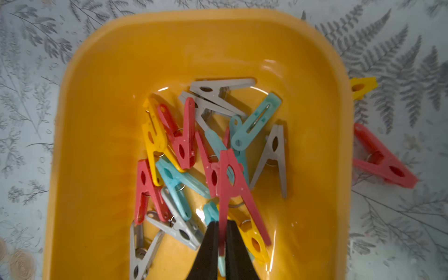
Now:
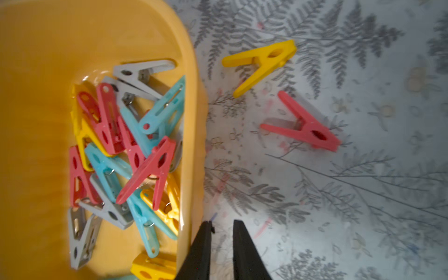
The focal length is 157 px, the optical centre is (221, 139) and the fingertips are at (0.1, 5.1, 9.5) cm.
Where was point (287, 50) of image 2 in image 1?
[369, 86]
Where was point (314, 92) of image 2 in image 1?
[386, 128]
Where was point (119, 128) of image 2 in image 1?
[196, 144]
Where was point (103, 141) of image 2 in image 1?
[179, 156]
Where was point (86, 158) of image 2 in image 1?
[157, 172]
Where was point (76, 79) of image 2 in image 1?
[147, 94]
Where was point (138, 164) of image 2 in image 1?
[216, 182]
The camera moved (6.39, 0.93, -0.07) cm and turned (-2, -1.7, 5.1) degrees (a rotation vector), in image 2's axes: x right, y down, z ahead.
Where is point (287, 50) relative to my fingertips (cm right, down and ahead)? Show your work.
In image 1: (369, 86)
Lens distortion: small
Corrected for the turn = (369, 86) rotated by (2, 1.7, -5.1) degrees = (374, 64)
Parallax in x = 374 - 287 = 87 px
Pixels from centre = 374 - 221 = 153 px
Depth = (focal length × move right - pixels from centre × move ahead) / parallax = (157 × 6.39 - 153 × (-0.07)) / 87 = (1003.23 - (-10.71)) / 87 = 1013.94 / 87 = 11.7 cm
Right of the camera ≈ 4.9 cm
Down from the camera ≈ -6.3 cm
Offset = (right, down, depth) - fingertips = (4.9, -6.3, 11.7) - (0.1, 5.1, 9.5) = (4.8, -11.4, 2.2) cm
Would closing now pinch that exact spot? no
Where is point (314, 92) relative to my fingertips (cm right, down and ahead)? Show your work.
In image 1: (386, 128)
Lens distortion: small
Corrected for the turn = (386, 128) rotated by (2, 1.7, -5.1) degrees = (395, 107)
Parallax in x = 395 - 314 = 81 px
Pixels from centre = 395 - 221 = 174 px
Depth = (focal length × move right - pixels from centre × move ahead) / parallax = (157 × 6.39 - 174 × (-0.07)) / 81 = (1003.23 - (-12.18)) / 81 = 1015.41 / 81 = 12.5 cm
Right of the camera ≈ 7.4 cm
Down from the camera ≈ -3.5 cm
Offset = (right, down, depth) - fingertips = (7.4, -3.5, 12.5) - (0.1, 5.1, 9.5) = (7.3, -8.6, 3.0) cm
Would closing now pinch that exact spot? no
